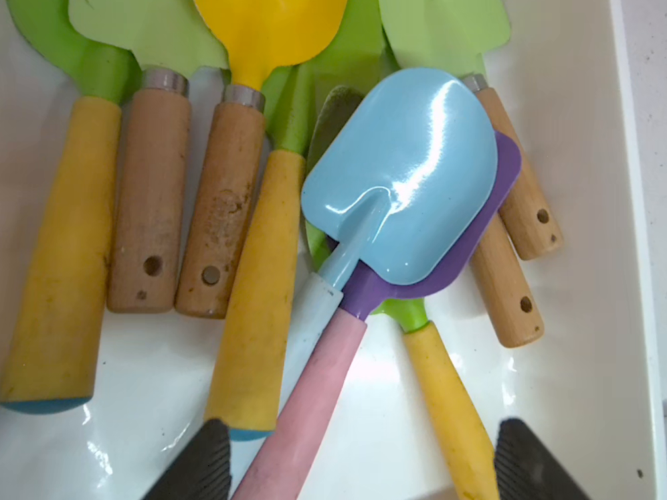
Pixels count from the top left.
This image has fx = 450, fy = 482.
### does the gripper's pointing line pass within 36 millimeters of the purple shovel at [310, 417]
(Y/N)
N

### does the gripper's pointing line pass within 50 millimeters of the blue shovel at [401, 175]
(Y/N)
Y

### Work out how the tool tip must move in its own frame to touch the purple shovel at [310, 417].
left: 20 millimeters, down: 71 millimeters and forward: 63 millimeters

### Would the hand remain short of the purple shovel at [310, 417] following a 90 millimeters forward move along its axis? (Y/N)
N

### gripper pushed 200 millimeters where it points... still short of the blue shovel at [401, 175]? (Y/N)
N

